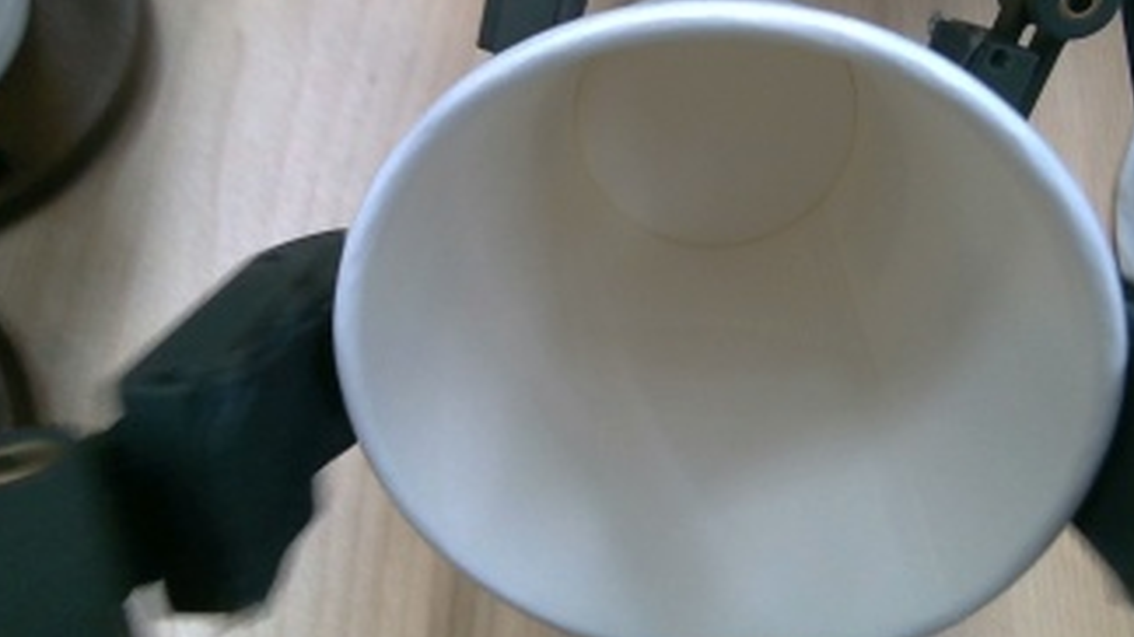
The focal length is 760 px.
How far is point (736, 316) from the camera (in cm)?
12.5
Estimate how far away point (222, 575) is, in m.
0.066
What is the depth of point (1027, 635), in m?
0.177
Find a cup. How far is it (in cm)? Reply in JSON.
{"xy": [733, 341], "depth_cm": 11.9}
